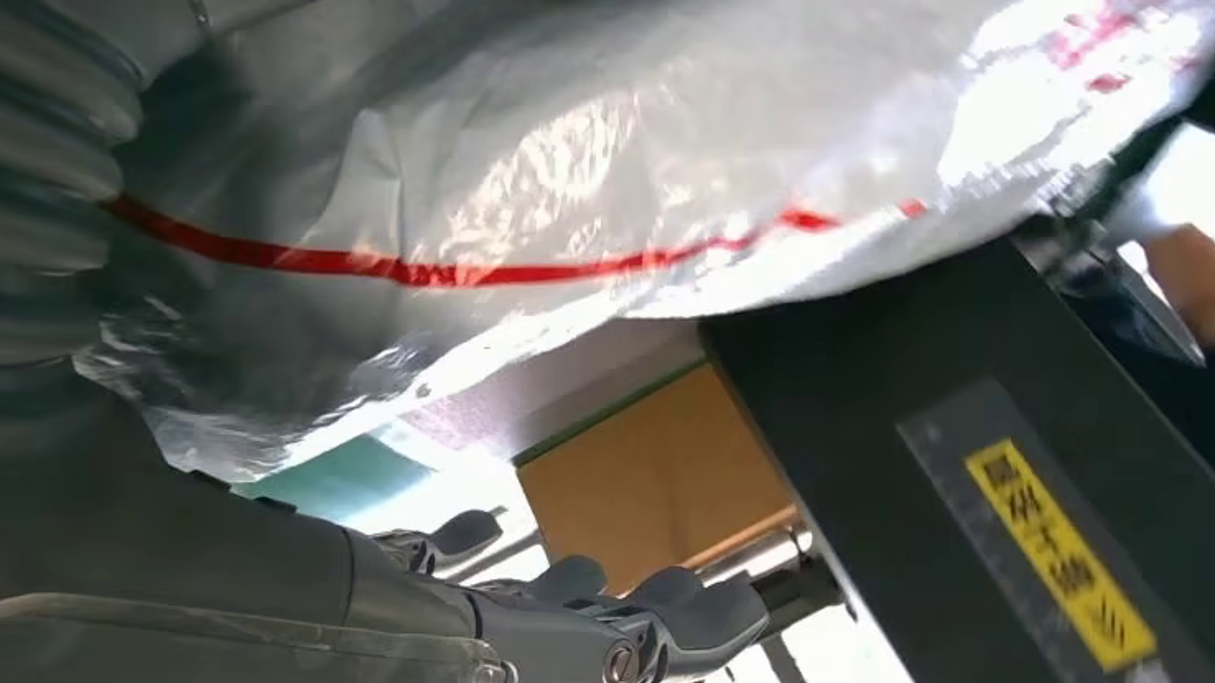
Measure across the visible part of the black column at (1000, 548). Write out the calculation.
Physical size ≈ 15.0 cm
Edges: (879, 628), (1178, 432)
Apparent size = √((1178 - 879)² + (628 - 432)²) = 358 px
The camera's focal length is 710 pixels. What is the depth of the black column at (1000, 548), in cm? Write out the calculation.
Depth = focal length · physical size / apparent size = 710 · 15.0 / 358 = 29.7 cm
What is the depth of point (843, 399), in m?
0.338
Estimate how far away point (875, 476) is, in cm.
32.3
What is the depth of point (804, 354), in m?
0.351
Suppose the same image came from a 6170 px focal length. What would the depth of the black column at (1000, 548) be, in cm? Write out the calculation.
Depth = focal length · physical size / apparent size = 6170 · 15.0 / 358 = 258.5 cm
